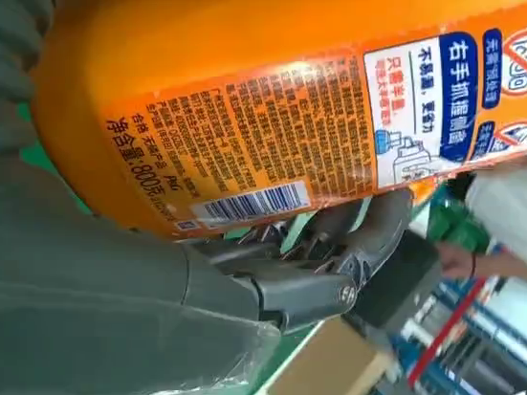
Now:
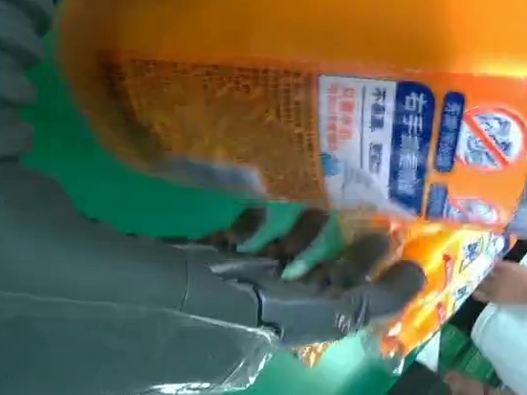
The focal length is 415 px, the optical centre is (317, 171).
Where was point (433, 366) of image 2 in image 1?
[423, 234]
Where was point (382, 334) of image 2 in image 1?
hidden
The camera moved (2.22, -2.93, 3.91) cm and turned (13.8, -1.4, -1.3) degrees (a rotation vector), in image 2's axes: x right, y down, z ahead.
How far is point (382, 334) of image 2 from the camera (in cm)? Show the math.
Same point in image 1: hidden, so can't triangulate
Depth by eye ≈ 52.6 cm
